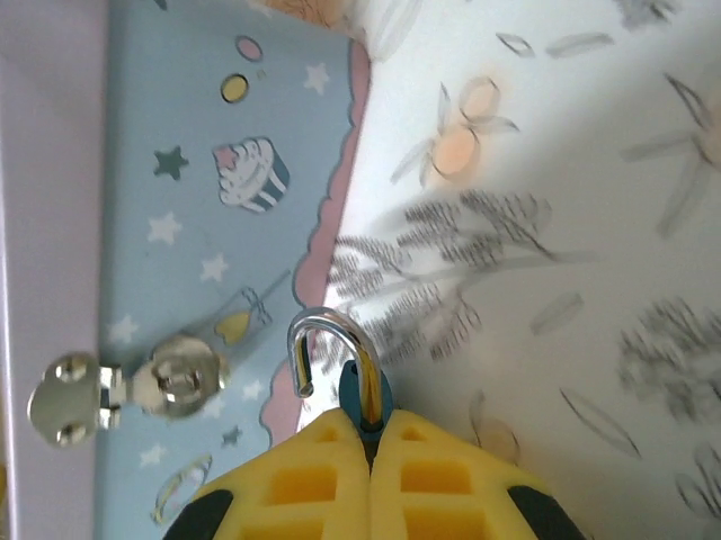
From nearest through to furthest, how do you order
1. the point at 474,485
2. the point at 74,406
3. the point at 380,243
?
1. the point at 474,485
2. the point at 74,406
3. the point at 380,243

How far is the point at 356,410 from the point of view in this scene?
0.299 ft

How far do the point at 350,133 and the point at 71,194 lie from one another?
6.3 cm

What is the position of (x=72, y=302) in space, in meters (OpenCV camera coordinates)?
(-0.056, 0.006, 0.083)

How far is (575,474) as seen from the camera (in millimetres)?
76

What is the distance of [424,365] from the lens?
0.101 meters

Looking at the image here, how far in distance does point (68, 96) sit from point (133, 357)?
0.053 meters

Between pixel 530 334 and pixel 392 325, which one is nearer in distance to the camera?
pixel 530 334

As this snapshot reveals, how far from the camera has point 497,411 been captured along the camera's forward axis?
87 mm

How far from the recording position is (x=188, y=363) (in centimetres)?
10.1

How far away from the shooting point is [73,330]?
0.085m

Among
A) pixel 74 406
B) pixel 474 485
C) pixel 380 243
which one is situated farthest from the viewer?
pixel 380 243

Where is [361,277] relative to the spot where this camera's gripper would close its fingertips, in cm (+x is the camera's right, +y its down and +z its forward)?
(-0.2, -3.4, 2.3)

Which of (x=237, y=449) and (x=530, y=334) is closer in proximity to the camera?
(x=530, y=334)

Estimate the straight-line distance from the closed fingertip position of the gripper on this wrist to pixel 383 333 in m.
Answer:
0.026

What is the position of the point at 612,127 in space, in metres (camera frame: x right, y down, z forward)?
(0.039, -0.022, 0.069)

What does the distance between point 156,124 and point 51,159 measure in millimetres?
18

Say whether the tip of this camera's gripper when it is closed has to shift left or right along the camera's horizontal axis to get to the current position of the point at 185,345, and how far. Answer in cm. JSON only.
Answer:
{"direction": "left", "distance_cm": 4.2}

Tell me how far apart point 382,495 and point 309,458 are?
1.6 cm

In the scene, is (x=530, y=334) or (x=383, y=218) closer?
(x=530, y=334)

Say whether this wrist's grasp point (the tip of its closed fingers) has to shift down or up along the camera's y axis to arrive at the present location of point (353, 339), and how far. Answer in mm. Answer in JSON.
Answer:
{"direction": "up", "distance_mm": 21}

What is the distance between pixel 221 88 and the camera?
8.7 centimetres

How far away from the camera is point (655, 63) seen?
0.064m

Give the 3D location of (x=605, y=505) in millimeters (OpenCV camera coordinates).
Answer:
(40, 39, 73)

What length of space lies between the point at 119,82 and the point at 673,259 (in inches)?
3.70

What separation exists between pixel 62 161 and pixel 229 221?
0.109 feet

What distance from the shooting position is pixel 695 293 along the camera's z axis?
0.062 metres
